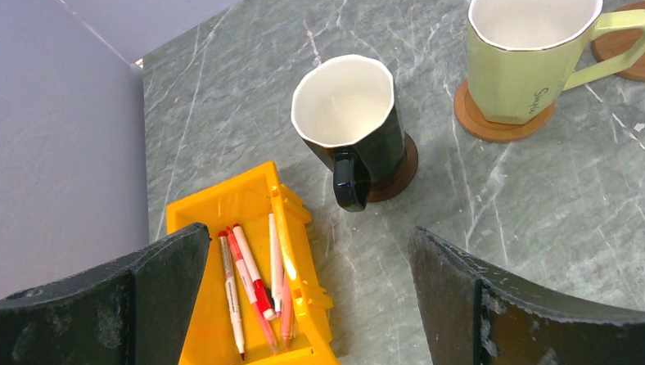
farthest of the surface at [123, 63] and the surface at [297, 236]: The surface at [123, 63].
farthest of the surface at [633, 88] and the surface at [152, 348]: The surface at [633, 88].
farthest of the surface at [576, 114] and the surface at [312, 50]: The surface at [312, 50].
lens-to-surface at [528, 81] distance: 26.3cm.
